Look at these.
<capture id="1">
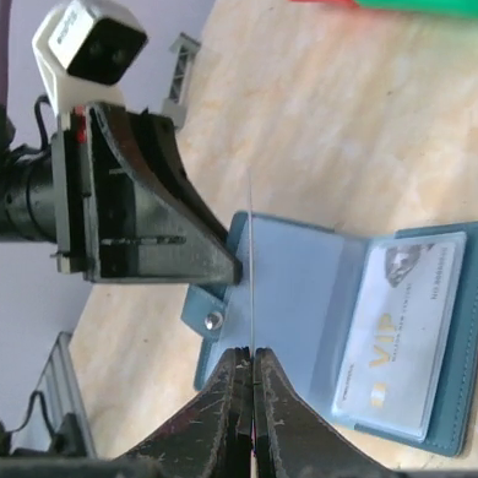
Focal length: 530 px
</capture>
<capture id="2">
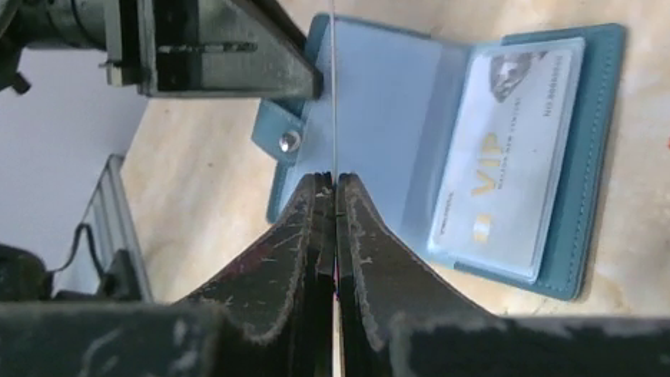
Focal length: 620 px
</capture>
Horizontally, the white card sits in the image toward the right.
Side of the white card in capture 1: right.
